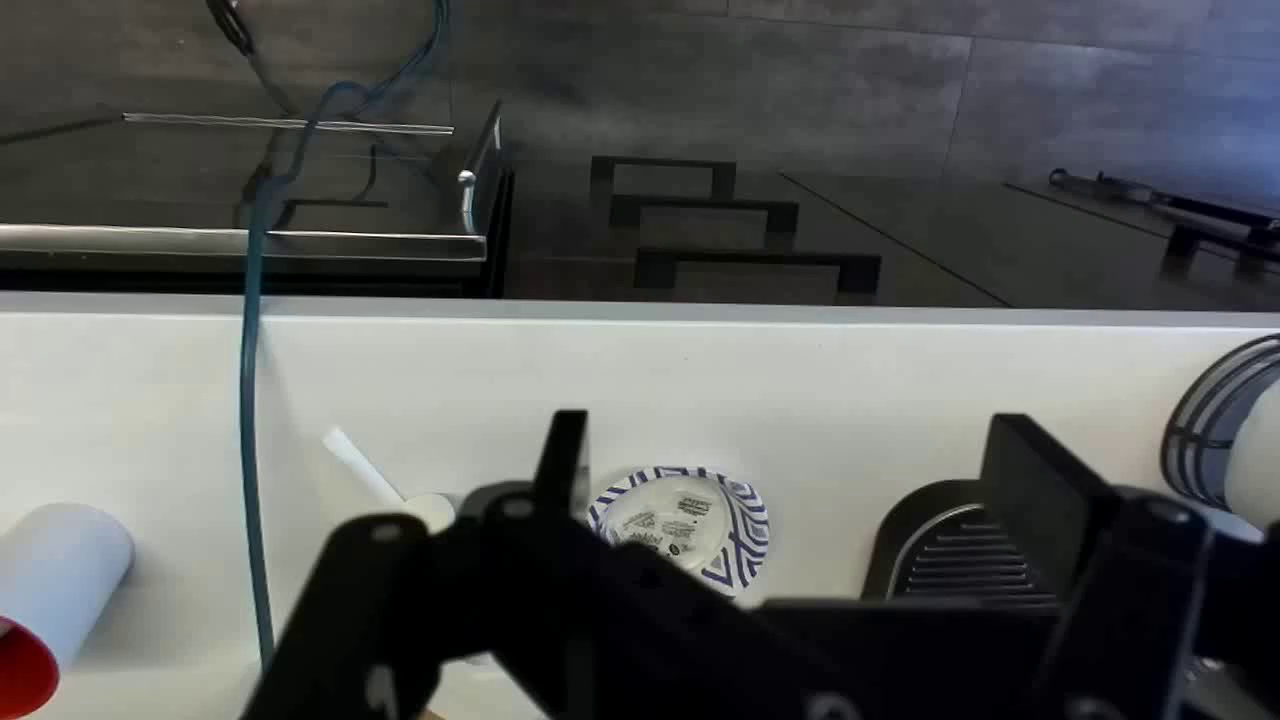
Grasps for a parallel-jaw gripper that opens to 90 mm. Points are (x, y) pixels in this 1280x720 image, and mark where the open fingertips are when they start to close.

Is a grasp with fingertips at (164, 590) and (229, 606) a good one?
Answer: No

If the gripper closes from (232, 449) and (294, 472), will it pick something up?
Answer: Yes

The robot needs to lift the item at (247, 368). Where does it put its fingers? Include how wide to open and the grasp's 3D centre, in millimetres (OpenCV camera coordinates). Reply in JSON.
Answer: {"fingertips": [[226, 494], [300, 449]], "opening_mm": 61, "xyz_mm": [-255, 73, 492]}

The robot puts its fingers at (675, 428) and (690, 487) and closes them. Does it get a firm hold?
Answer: Yes

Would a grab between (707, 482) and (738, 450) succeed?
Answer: Yes

